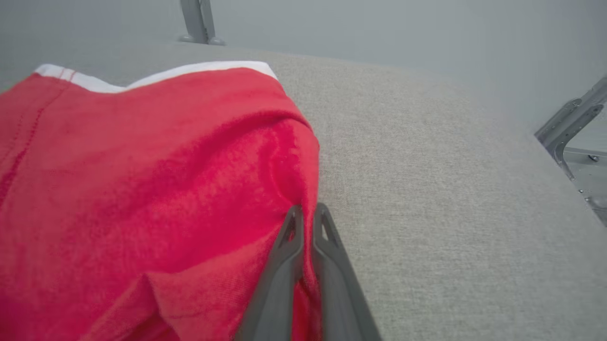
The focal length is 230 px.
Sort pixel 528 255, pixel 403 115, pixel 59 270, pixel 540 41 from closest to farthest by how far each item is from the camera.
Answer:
pixel 59 270 < pixel 528 255 < pixel 403 115 < pixel 540 41

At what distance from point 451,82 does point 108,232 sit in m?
0.34

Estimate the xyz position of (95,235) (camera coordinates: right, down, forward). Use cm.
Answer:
(-9.4, 2.0, 10.3)

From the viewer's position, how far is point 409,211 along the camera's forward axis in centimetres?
14.1

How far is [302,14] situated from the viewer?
0.49 metres

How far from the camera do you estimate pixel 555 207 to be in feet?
0.53

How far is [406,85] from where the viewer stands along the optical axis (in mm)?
245

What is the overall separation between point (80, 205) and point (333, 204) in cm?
12.3

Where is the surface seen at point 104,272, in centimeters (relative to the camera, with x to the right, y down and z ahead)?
(-8.3, 3.4, 9.6)

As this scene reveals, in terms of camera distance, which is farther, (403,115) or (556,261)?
(403,115)

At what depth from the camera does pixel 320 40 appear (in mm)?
528

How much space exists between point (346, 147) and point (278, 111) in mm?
60

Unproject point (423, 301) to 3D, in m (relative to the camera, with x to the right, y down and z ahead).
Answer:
(0.058, 0.054, 0.111)

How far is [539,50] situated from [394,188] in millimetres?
690

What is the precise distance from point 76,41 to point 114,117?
0.20 metres

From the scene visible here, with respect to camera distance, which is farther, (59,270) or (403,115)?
(403,115)

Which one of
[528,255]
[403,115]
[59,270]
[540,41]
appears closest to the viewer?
[59,270]

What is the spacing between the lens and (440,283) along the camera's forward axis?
0.385 feet

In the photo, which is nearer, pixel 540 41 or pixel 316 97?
pixel 316 97

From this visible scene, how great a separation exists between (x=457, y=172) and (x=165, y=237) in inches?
7.51

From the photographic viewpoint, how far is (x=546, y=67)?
0.54 metres

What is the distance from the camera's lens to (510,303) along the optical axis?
0.12 m

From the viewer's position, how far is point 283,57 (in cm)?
25.9
